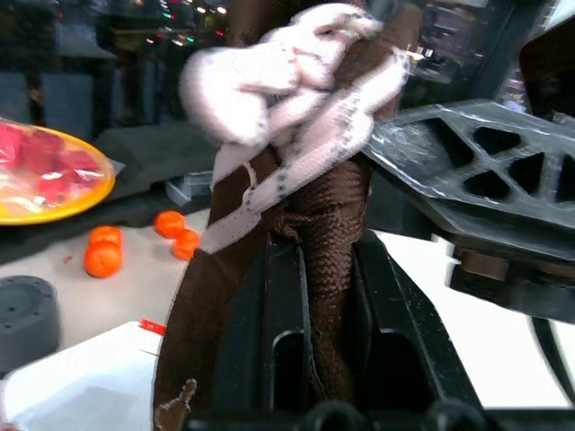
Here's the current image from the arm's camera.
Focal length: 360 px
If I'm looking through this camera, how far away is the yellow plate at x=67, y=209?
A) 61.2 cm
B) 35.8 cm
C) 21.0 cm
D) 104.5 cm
B
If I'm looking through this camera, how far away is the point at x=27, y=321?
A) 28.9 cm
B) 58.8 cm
A
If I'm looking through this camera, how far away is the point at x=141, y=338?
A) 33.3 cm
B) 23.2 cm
A
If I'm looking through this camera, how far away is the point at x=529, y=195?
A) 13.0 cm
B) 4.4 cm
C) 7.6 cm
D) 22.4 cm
C
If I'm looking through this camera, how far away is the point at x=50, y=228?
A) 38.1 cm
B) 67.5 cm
A
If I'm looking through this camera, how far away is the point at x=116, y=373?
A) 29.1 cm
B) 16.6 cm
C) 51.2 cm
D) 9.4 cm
A
